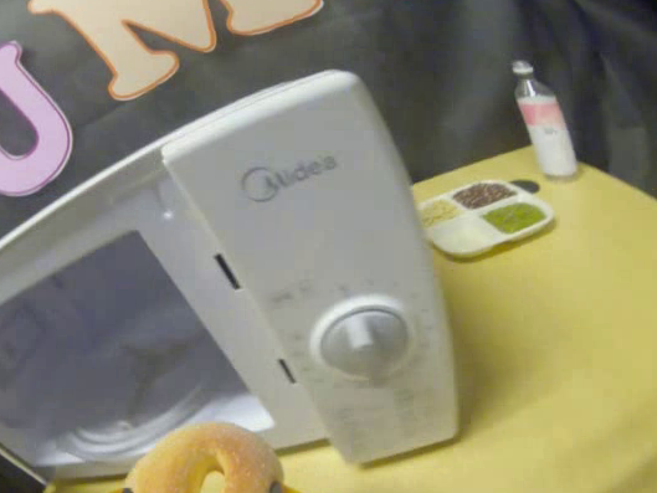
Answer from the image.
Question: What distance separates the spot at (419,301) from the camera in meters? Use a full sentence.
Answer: In this image, the depth of the spot at (419,301) is roughly 0.172m.

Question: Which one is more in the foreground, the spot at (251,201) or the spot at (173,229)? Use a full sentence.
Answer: Comparing the spot at (251,201) with the spot at (173,229), the nearer to the camera is the spot at (251,201).

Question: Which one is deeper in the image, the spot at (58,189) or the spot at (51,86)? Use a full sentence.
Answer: In terms of distance to the camera, between the spot at (51,86) and the spot at (58,189) the larger belongs to the spot at (58,189).

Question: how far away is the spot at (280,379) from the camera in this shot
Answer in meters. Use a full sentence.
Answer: The estimated depth of the spot at (280,379) from the camera is 0.232m.

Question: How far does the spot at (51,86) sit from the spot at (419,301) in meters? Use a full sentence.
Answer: The spot at (419,301) and the spot at (51,86) sit about 0.628m from each other.

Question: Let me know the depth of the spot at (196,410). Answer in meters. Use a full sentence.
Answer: Seen from the camera, the spot at (196,410) lies at a depth of 0.272m.

